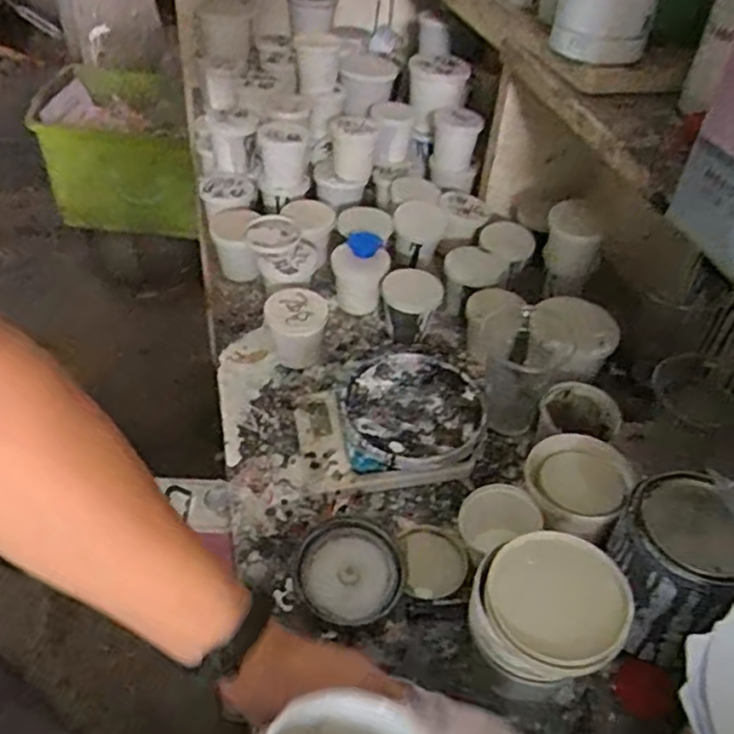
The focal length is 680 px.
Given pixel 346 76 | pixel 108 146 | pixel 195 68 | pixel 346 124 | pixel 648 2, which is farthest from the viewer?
pixel 108 146

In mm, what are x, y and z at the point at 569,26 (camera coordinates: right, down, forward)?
(226, -380, 764)

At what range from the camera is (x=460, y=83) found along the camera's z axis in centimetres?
101.1

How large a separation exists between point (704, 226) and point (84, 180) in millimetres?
1459

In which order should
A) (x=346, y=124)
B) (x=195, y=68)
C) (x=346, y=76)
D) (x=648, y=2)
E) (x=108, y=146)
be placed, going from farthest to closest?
(x=108, y=146) → (x=195, y=68) → (x=346, y=76) → (x=346, y=124) → (x=648, y=2)

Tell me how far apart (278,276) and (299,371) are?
11.7cm

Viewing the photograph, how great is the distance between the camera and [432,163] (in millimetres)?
1070

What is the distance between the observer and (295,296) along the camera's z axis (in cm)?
78.7

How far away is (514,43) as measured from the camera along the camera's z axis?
2.677 ft

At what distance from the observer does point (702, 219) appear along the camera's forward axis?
0.53 metres

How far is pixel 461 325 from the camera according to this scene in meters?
0.90

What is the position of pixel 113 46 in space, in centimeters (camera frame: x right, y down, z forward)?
(-60.6, -76.7, 163.3)

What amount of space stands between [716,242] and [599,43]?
12.90 inches

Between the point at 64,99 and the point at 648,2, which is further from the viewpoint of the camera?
the point at 64,99

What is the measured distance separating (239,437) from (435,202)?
43.4cm

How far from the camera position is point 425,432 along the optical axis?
27.97 inches

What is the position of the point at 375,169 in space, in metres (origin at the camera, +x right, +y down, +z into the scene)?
(0.013, -0.290, 1.001)

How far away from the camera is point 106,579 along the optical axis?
0.37 metres

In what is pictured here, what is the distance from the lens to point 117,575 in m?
0.37

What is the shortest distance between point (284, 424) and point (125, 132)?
111.2 cm

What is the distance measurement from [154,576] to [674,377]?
2.103 feet

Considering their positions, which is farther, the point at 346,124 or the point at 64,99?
the point at 64,99
